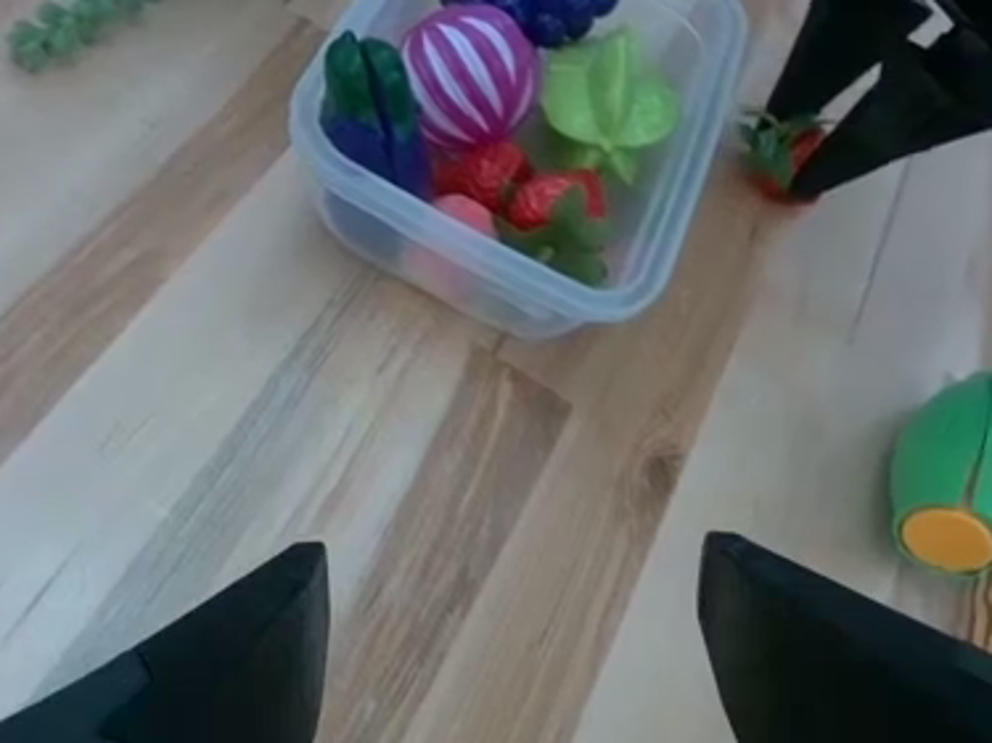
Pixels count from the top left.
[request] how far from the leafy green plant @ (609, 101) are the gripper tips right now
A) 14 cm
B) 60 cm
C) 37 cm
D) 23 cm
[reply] D) 23 cm
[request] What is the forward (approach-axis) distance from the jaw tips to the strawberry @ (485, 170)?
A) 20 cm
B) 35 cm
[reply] A) 20 cm
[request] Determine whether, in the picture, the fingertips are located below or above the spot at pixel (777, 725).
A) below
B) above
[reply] B) above
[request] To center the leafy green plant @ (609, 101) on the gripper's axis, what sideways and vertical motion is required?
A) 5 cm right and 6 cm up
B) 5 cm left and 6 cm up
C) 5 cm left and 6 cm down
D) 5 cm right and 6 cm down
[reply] A) 5 cm right and 6 cm up
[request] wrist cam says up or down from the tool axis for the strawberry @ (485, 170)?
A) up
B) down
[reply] A) up
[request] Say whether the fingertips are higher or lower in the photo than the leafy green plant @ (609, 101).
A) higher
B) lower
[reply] B) lower
